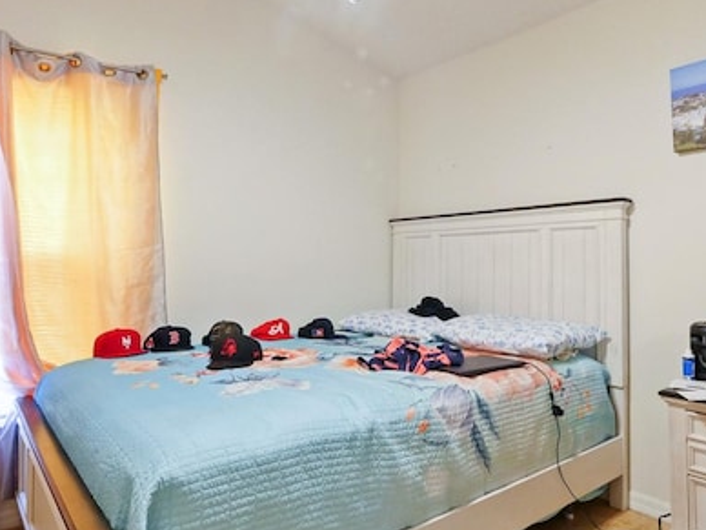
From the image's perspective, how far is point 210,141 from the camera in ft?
9.75

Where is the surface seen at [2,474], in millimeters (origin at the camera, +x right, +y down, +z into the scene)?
(-1544, 936, 2277)

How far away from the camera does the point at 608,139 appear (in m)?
2.55

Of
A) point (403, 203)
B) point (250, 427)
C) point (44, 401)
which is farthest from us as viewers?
point (403, 203)

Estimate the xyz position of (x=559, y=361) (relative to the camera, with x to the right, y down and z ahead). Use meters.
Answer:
(0.94, 0.44, 2.22)

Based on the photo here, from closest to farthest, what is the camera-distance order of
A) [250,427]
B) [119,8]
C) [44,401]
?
[250,427] < [44,401] < [119,8]

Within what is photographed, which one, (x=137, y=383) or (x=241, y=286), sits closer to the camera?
(x=137, y=383)

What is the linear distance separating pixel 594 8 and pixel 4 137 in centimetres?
287

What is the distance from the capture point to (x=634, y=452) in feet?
7.69

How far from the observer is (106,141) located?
8.45 feet

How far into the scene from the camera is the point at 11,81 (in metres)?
2.36

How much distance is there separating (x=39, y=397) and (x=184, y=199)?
4.07 ft

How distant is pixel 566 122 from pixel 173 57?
2150 mm

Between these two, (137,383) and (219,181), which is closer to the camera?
(137,383)

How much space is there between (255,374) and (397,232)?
2088 mm

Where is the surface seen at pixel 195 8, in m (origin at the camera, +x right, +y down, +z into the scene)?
(-0.86, -1.41, 2.99)

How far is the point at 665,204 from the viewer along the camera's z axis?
232 cm

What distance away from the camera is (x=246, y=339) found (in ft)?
6.91

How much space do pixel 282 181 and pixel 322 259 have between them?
1.84ft

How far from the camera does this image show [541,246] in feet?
8.95

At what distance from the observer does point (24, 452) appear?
6.68 feet

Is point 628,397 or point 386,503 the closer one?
point 386,503

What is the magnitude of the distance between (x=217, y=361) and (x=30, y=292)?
101 centimetres
